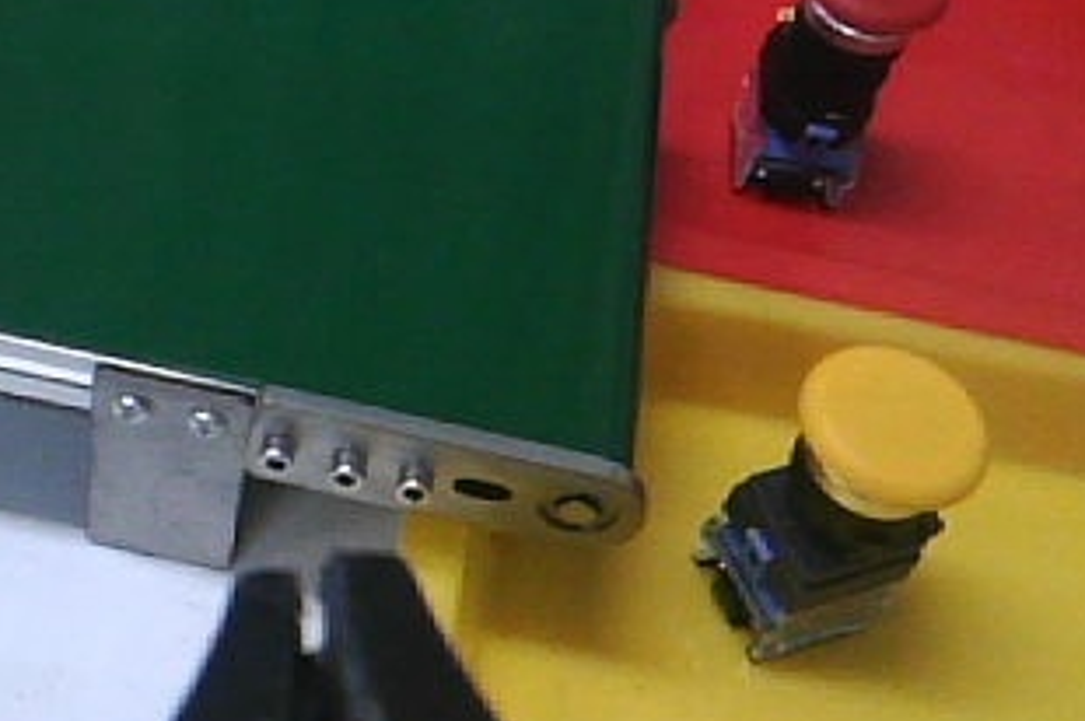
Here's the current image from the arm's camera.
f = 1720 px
[request] Is the yellow button's width under 6.4 cm? Yes or no?
[reply] yes
[request] Find the depth of the yellow button.
[reply] around 34.6 cm
